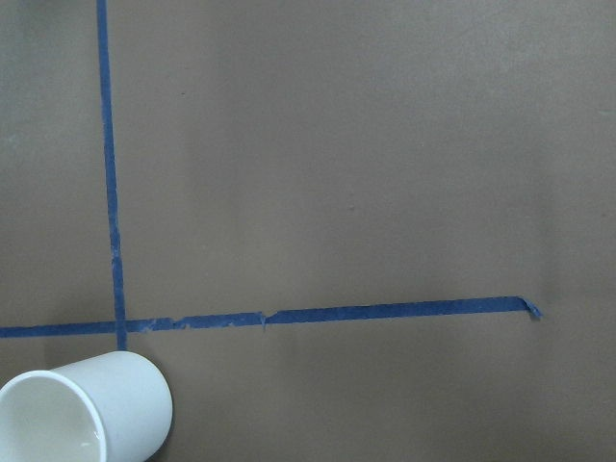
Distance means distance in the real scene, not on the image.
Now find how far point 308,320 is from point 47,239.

~24.6 centimeters

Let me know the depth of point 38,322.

~39.1 centimeters

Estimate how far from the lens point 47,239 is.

~39.3 centimeters

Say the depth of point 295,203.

~33.6 centimeters

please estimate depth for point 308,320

~32.9 centimeters

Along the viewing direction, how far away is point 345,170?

~32.8 centimeters

